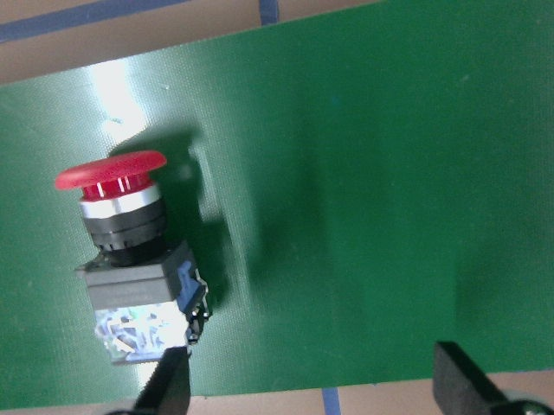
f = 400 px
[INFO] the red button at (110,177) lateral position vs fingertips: left 70 millimetres
